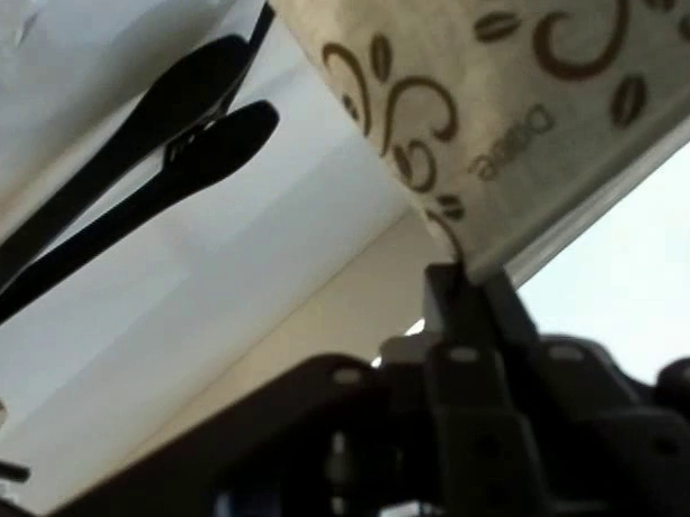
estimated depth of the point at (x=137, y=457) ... 0.999 m
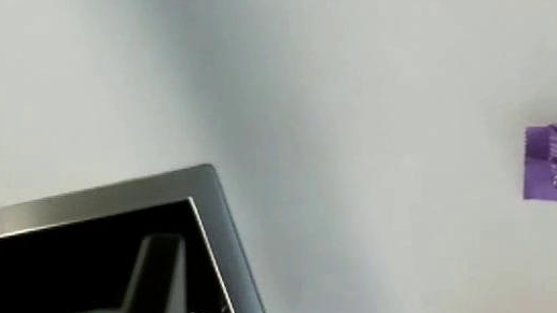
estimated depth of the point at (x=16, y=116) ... 0.382 m
